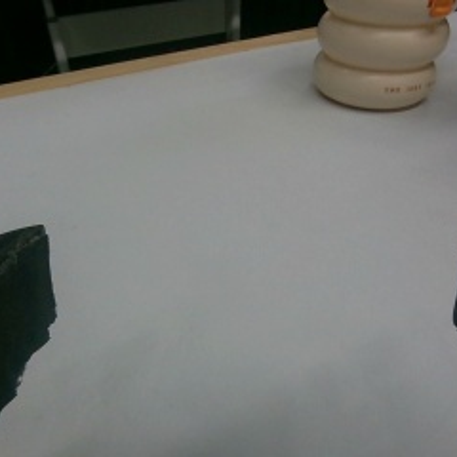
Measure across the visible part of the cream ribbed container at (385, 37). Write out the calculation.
True size ≈ 9.0 cm
Edge pixels: (320, 55), (438, 55)
Size in the image = 438 − 320 = 118 px
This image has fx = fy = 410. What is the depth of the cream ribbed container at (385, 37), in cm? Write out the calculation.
Distance = focal length × true size / size in the image = 410 × 9.0 / 118 = 31.3 cm
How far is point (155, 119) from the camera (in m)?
0.34
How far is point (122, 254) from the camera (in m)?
0.22
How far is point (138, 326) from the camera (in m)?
0.18
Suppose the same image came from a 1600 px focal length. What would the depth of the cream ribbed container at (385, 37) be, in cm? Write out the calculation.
Distance = focal length × true size / size in the image = 1600 × 9.0 / 118 = 122.0 cm
